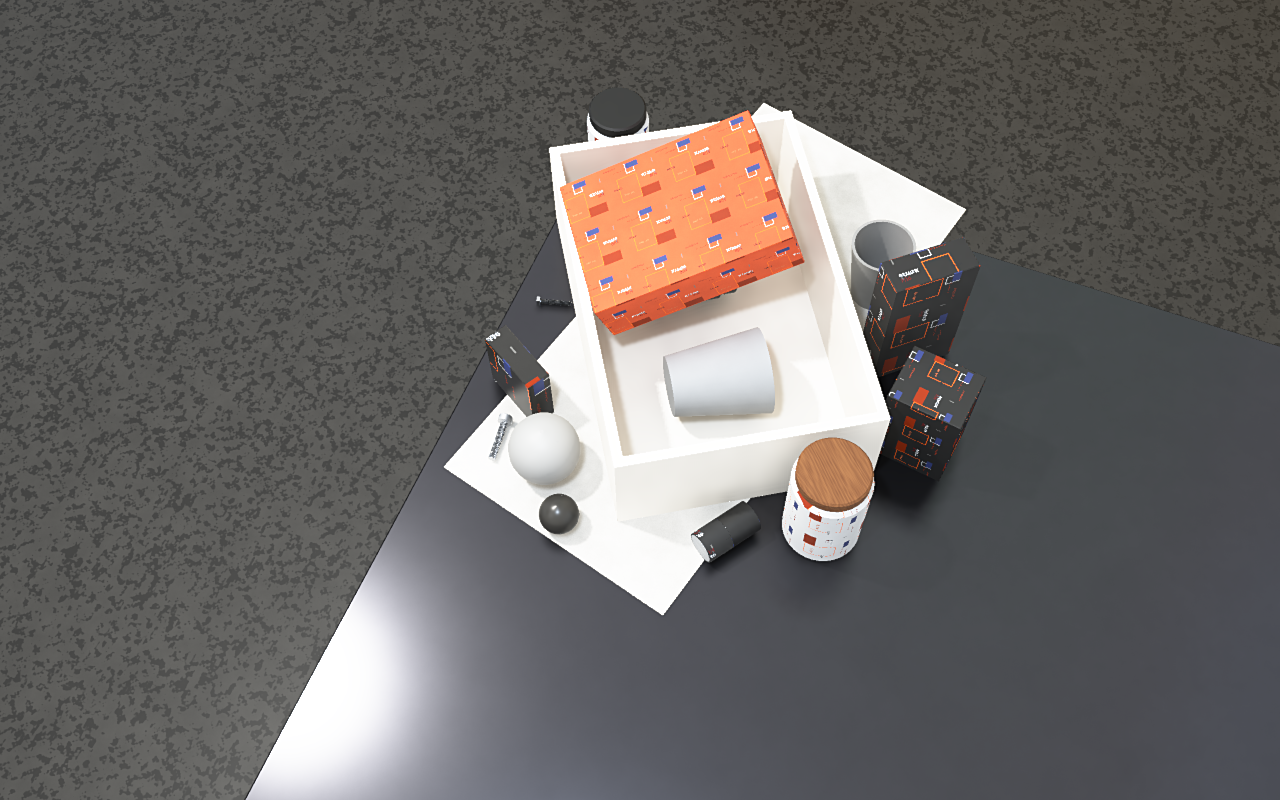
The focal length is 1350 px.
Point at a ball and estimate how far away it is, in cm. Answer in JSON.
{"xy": [558, 514], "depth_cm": 129.5}
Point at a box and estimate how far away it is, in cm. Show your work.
Position in the image: (680, 224)
Endpoints: (580, 261), (777, 186)
Span in the image = √((777 − 580)² + (261 − 186)²) = 211 px
True span ≈ 20.6 cm
Depth = focal length × true span ÷ span in the image = 1350 × 20.6 ÷ 211 = 131.8 cm
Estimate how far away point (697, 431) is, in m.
1.377
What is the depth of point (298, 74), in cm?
260.9
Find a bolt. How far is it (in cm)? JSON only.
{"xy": [503, 425], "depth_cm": 137.4}
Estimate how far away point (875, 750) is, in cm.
122.1
